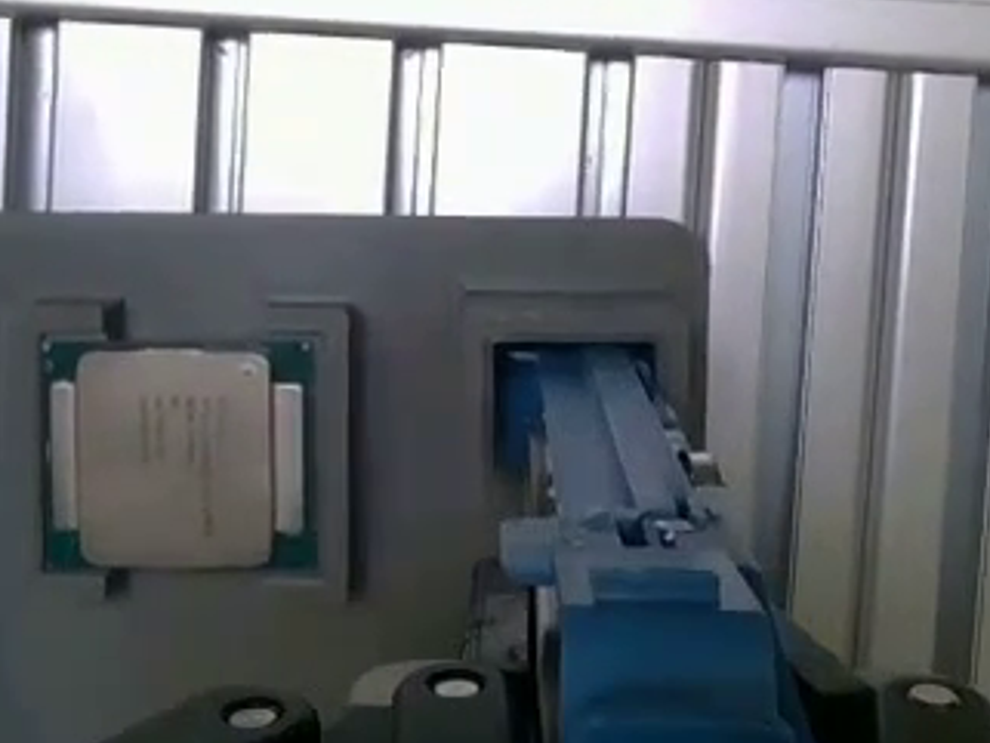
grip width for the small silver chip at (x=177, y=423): 0.037 m
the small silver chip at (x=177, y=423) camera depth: 0.231 m
